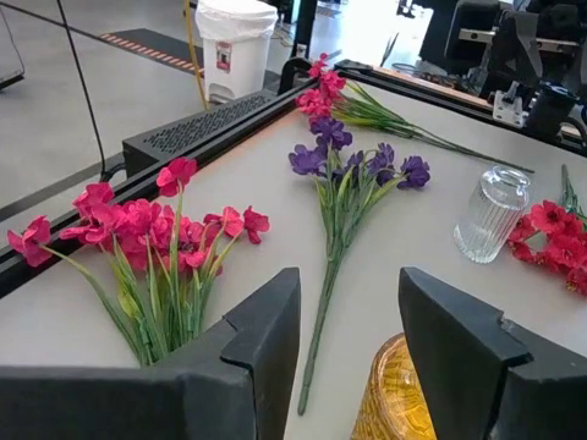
Seen from the camera, is the motion left or right when the hand shifts sideways from where the pink-red sprig at (154, 238) is to where the purple sprig at (351, 172) is?
Right

Sweeping the pink-red sprig at (154, 238) away from the purple sprig at (351, 172) means moving it which way in the image, left or right?
Left

Suppose a depth sensor's output is colored so far things are bright and near things are dark. Which of the pink-red sprig at (154, 238) or the purple sprig at (351, 172) shows up brighter?
The purple sprig

